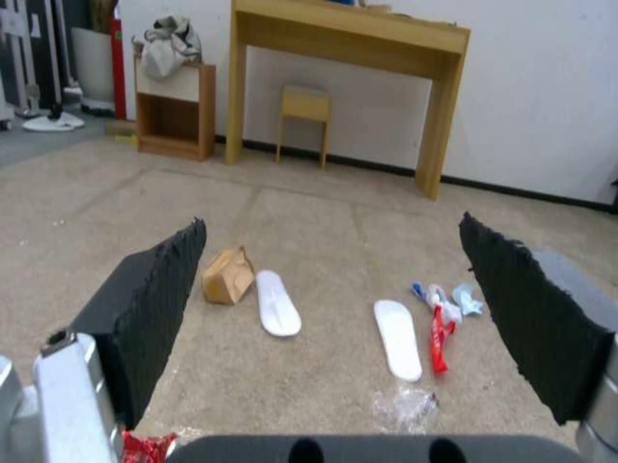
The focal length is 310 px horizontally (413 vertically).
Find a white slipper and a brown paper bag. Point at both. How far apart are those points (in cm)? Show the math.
White slipper: at (396, 325), depth ~ 89.5 cm
Brown paper bag: at (228, 275), depth ~ 89.4 cm
Gap across the image ~ 49.0 cm
Depth gap = 89.5 - 89.4 = 0.1 cm
Total distance = sqrt(gap across the image**2 + depth gap**2) = sqrt(49.0**2 + 0.1**2) = 49.0 cm
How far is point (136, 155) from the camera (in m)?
1.86
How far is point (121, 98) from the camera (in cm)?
243.0
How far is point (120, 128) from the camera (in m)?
2.11
